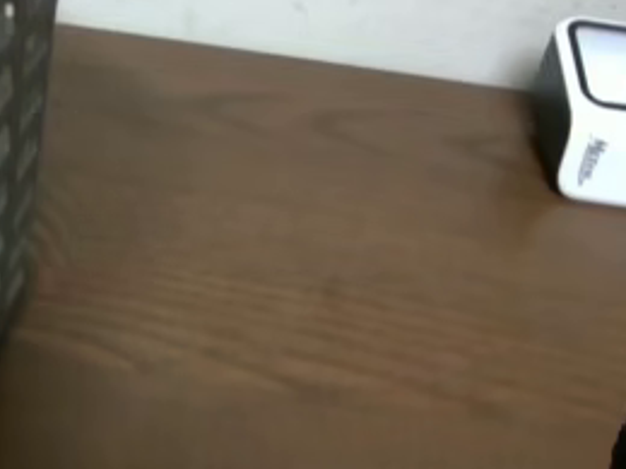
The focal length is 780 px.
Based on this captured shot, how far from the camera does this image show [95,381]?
360 millimetres

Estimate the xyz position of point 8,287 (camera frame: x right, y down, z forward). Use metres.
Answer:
(-0.127, 0.022, 0.319)

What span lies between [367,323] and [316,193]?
4.35 inches

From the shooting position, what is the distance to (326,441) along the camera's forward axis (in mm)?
360

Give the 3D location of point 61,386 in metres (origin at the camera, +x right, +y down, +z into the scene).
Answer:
(-0.115, 0.069, 0.353)

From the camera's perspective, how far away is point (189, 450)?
0.342 m

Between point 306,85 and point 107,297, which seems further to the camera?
point 306,85

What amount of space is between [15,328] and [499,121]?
40.2 cm

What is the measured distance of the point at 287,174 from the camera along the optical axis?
20.20 inches

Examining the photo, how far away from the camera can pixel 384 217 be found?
49.6cm

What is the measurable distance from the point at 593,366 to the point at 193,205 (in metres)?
0.237

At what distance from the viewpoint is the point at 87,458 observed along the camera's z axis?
32.9 cm

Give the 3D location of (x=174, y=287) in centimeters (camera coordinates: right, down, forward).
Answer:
(-7.4, 2.8, 41.6)

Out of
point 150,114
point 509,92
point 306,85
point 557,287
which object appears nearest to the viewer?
point 557,287

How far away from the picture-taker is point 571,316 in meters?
0.457

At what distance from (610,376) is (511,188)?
161 mm

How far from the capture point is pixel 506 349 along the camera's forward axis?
0.427 m

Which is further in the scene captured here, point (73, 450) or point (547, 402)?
point (547, 402)

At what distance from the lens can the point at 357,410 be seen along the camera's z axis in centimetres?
37.8

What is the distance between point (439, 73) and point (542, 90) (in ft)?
0.308

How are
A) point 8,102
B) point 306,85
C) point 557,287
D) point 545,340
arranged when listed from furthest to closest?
point 306,85 > point 557,287 > point 545,340 > point 8,102

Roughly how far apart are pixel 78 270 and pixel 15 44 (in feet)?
0.641

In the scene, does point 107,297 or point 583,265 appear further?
point 583,265
